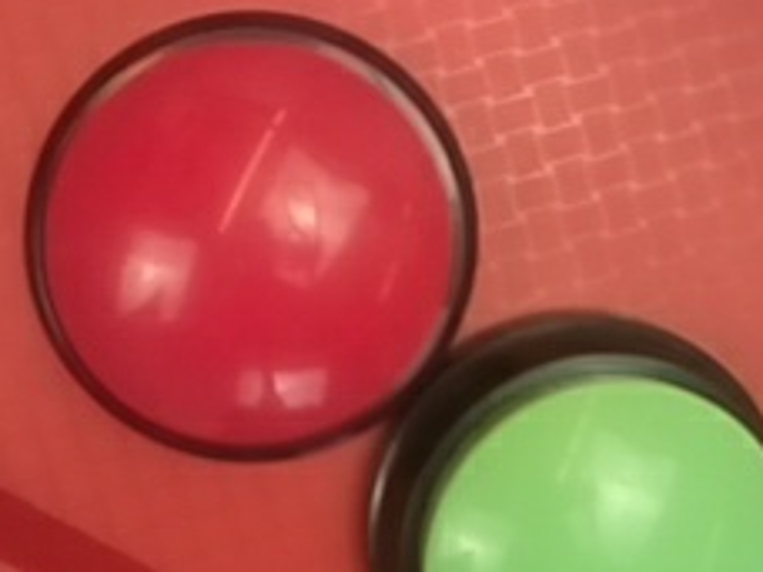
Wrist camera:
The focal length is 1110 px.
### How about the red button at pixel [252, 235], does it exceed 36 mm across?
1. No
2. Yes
2. Yes

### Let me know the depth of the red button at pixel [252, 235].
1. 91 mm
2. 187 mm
2. 187 mm

